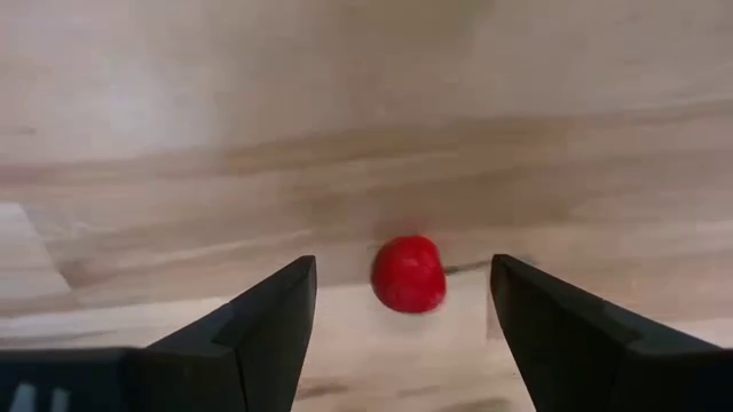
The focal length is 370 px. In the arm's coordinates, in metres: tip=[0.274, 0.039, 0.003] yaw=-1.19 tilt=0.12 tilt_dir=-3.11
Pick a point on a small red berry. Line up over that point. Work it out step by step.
Small red berry: pixel (409, 276)
Spot straight below the gripper: (410, 271)
Gap right in the image ≈ -0.001 m
Gap up in the image ≈ -0.001 m
Image right, in the arm's axes = (cos(yaw), sin(yaw)) = (cos(-1.19), sin(-1.19)) = (0.372, -0.928)
Image up, in the arm's axes = (-sin(yaw), cos(yaw)) = (0.928, 0.372)
Move = gap right × image right + gap up × image up = -0.001 × (0.372, -0.928) + (-0.001) × (0.928, 0.372) = (-0.001, 0.001) m
New position = tip + move = (0.274, 0.039) + (-0.001, 0.001) = (0.273, 0.040) m
Distance to move = √((-0.001)² + 0.001²) = 0.001 m
Already lined up (within 0.02 m)? 0.001 < 0.02, so yes
